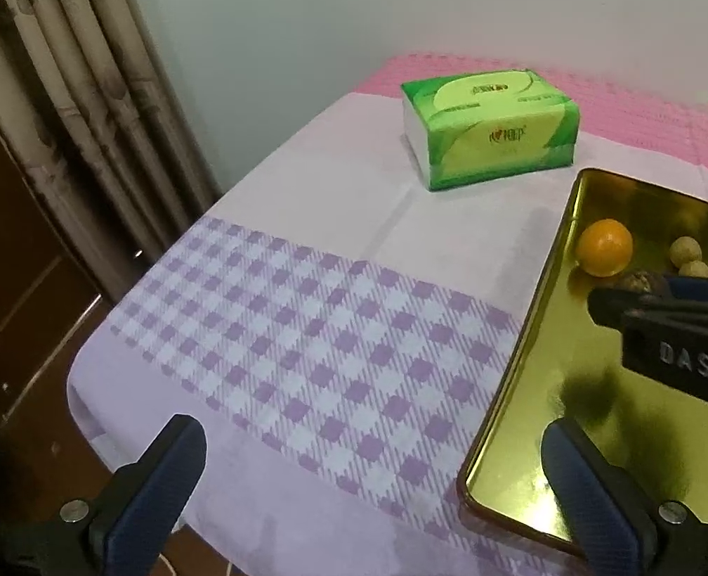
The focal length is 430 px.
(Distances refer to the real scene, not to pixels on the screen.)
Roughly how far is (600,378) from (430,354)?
100 mm

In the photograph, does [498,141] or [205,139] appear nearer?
[498,141]

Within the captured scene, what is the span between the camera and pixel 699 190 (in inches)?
11.30

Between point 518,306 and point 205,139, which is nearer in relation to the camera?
point 518,306

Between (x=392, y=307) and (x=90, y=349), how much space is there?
0.245m

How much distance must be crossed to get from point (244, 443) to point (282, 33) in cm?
68.7

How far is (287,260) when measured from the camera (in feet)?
1.053

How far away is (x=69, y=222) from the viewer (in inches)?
33.05

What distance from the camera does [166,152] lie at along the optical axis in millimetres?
1014

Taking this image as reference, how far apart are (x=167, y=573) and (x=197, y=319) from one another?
2.213 ft

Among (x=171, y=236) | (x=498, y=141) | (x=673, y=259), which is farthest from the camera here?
(x=171, y=236)

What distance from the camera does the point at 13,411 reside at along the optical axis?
0.946 meters

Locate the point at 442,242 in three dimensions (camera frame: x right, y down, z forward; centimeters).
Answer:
(6.2, -3.2, 30.1)

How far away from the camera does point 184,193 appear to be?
1.102m

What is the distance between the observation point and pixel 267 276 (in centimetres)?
31.4

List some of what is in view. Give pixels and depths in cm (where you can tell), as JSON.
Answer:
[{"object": "tray", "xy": [518, 385]}, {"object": "curtain", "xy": [40, 30]}, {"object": "purple checked cloth", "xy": [300, 342], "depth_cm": 27.0}]

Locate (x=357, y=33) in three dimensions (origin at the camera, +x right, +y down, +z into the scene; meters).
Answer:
(0.002, -0.393, 0.588)

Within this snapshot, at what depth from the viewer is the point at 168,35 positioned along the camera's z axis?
2.609 ft
